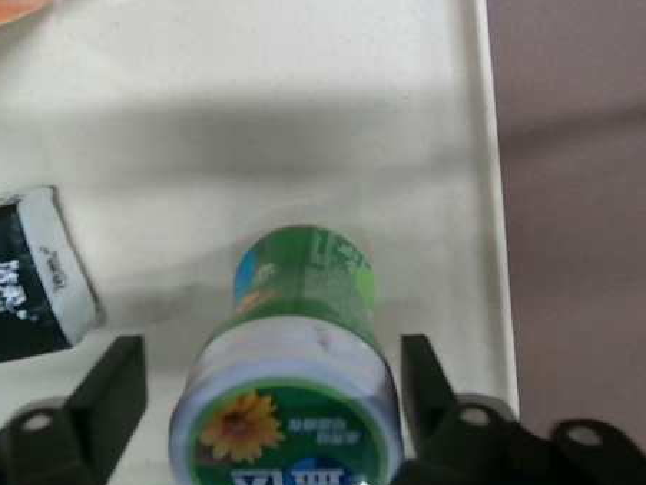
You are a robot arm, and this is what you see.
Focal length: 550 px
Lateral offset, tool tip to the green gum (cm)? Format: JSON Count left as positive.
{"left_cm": -0.6}
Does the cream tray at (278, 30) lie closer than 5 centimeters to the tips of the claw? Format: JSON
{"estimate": false}
